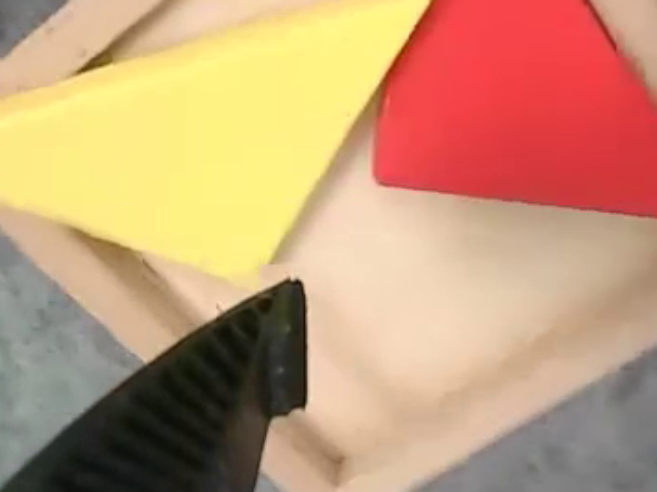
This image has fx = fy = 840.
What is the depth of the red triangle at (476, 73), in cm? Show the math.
Actual size ≈ 4.5 cm
Edges: (374, 142), (587, 1)
Size in pixels = sqrt((587 - 374)^2 + (142 - 1)^2) = 255 px
Depth = focal length * actual size / size in pixels = 840 * 4.5 / 255 = 14.8 cm
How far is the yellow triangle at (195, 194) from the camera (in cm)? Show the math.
Actual size ≈ 4.6 cm
Edges: (153, 54), (221, 279)
Size in pixels = sqrt((221 - 153)^2 + (279 - 54)^2) = 235 px
Depth = focal length * actual size / size in pixels = 840 * 4.6 / 235 = 16.4 cm
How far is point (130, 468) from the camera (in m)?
0.089
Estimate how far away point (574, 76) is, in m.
0.153
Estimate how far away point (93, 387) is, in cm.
18.9
